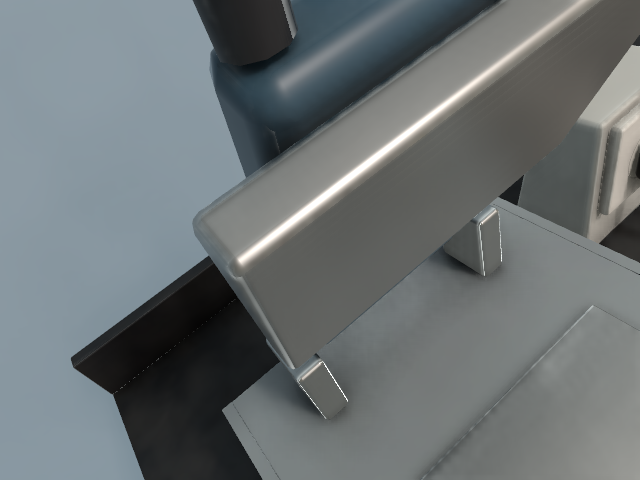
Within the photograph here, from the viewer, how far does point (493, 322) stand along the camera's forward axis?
0.293 meters

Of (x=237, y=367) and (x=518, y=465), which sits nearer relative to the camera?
(x=518, y=465)

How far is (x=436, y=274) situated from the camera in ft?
1.087

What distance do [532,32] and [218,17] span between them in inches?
2.54

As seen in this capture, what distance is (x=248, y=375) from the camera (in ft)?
1.417

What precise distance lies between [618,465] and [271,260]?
0.229 metres

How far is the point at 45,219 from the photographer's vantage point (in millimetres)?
448

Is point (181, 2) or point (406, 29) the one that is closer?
point (406, 29)

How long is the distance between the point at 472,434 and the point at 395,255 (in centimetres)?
15.5

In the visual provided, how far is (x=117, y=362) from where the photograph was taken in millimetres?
451

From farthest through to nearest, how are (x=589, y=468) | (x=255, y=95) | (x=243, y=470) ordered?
(x=243, y=470), (x=589, y=468), (x=255, y=95)

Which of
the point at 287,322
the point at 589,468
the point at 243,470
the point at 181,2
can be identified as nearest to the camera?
the point at 287,322

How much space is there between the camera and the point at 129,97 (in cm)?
44.1

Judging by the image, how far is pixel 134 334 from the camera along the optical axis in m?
0.448

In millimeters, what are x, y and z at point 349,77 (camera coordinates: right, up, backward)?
(6, 31, -87)

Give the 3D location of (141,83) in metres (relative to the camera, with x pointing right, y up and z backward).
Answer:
(-0.172, 0.150, -0.442)

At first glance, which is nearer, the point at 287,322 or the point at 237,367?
the point at 287,322

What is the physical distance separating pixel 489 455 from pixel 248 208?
0.727 feet

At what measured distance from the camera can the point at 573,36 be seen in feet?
0.348

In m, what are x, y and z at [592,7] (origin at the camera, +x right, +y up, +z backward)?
(0.060, 0.051, -0.101)

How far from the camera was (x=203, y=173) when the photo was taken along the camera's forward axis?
52.3 cm

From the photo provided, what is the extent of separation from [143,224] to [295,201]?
469mm

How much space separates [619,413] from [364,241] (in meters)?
0.206
